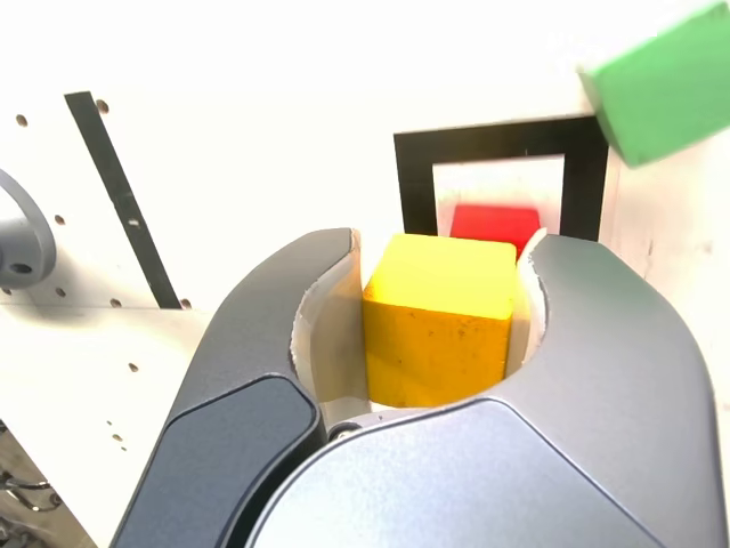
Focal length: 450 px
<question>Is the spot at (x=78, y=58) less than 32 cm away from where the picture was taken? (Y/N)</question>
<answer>Y</answer>
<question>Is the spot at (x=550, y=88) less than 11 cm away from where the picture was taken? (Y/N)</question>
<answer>N</answer>
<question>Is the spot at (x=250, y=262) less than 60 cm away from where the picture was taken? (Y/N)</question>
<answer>Y</answer>
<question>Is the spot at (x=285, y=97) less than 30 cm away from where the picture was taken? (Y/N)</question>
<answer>Y</answer>
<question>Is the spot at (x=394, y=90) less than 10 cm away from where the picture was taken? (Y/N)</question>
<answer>N</answer>
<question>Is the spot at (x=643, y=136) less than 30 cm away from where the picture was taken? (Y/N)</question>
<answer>Y</answer>
